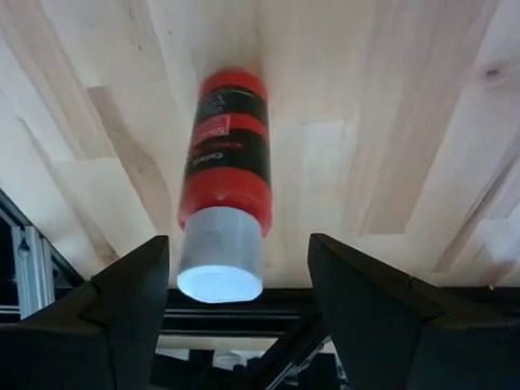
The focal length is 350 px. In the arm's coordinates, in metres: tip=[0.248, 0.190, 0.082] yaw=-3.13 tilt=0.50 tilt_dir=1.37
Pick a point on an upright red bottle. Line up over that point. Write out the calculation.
Upright red bottle: pixel (226, 184)
Where the gripper would land: (248, 240)
Offset right in the picture ≈ -0.008 m
Offset up in the picture ≈ 0.005 m
Picture right, in the arm's axes = (cos(yaw), sin(yaw)) = (cos(-3.13), sin(-3.13)) = (-1.000, -0.012)
Picture up, in the arm's axes = (-sin(yaw), cos(yaw)) = (0.012, -1.000)
Move = offset right × picture right + offset up × picture up = -0.008 × (-1.000, -0.012) + 0.005 × (0.012, -1.000) = (0.008, -0.005) m
New position = tip + move = (0.248, 0.190) + (0.008, -0.005) = (0.256, 0.185) m
Length of the move = √(0.008² + (-0.005)²) = 0.009 m
Lined up before moving (within 0.02 m)? 0.009 < 0.02, so yes
